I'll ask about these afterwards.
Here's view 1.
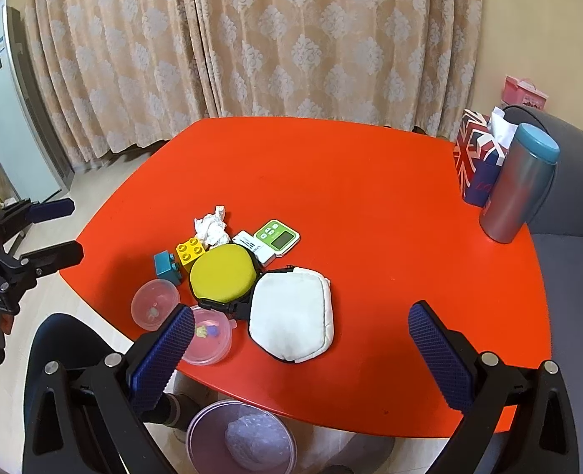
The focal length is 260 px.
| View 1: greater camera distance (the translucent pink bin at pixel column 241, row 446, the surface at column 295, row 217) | The translucent pink bin at pixel column 241, row 446. |
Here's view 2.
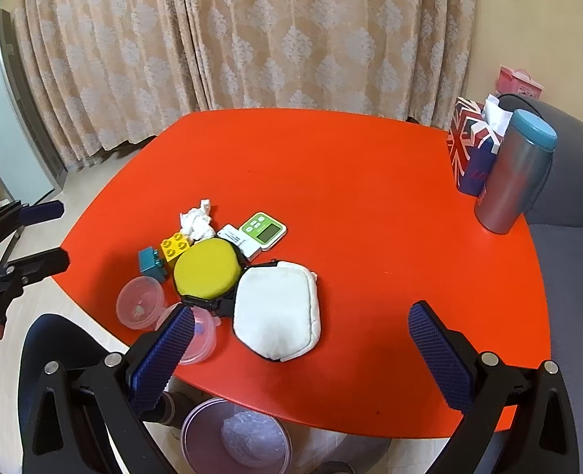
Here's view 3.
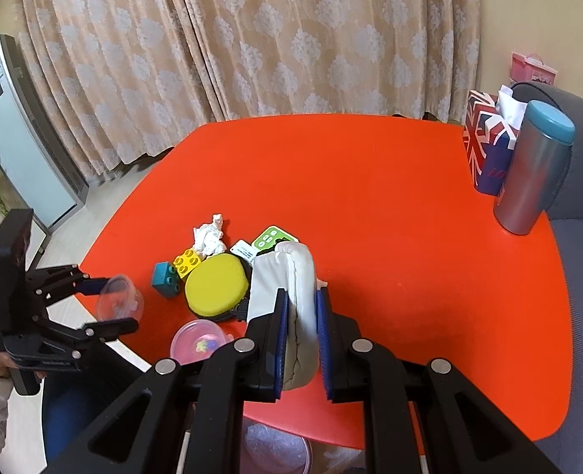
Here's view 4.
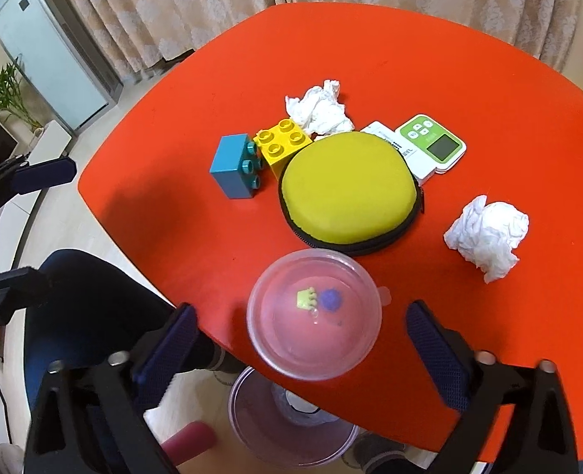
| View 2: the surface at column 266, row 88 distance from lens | 111 centimetres. |
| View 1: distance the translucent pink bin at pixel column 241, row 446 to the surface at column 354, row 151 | 70 centimetres. |
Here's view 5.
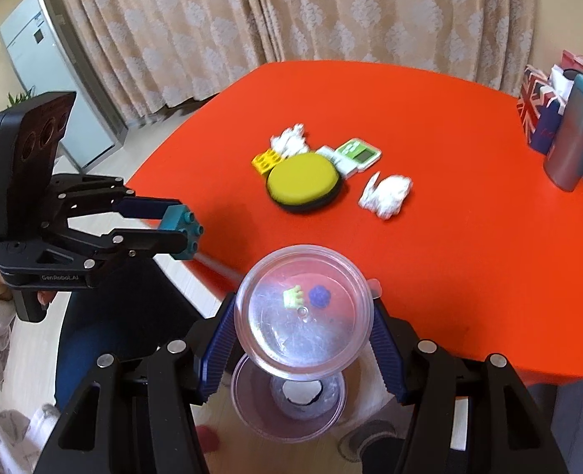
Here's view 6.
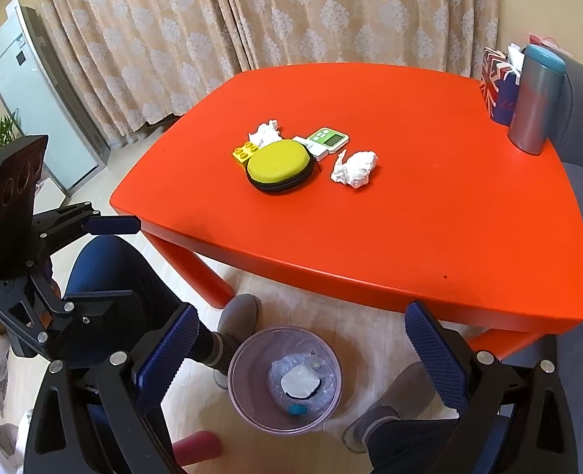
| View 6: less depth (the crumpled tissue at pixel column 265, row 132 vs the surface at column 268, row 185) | The surface at column 268, row 185. |
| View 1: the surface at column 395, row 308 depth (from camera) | 24 centimetres. |
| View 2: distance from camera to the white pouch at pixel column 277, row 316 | 20 centimetres. |
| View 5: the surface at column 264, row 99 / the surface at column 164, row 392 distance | 49 centimetres. |
